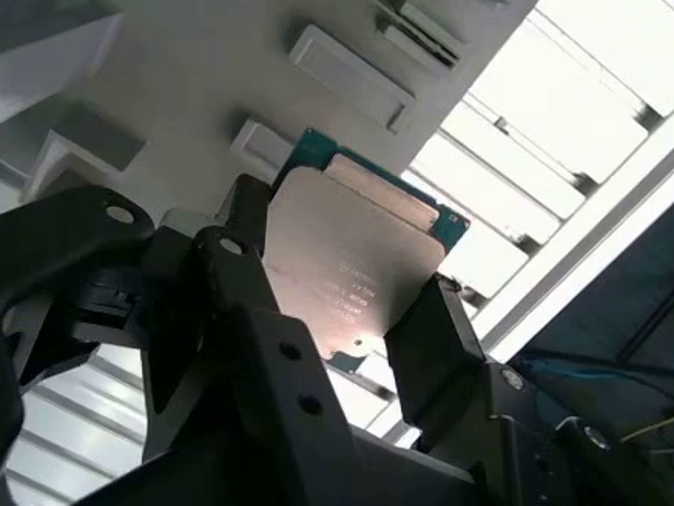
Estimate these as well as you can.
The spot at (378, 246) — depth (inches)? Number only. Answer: 5.6
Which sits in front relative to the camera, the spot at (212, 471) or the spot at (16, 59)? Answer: spot at (212, 471)
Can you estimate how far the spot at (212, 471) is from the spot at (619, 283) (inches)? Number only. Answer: 52.8
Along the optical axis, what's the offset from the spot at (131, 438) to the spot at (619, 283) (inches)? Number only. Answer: 35.5
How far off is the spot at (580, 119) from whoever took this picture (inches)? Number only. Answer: 11.5
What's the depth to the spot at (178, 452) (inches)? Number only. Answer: 2.8
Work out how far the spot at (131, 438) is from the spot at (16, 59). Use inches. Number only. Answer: 10.6
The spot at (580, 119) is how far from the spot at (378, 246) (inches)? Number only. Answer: 7.6
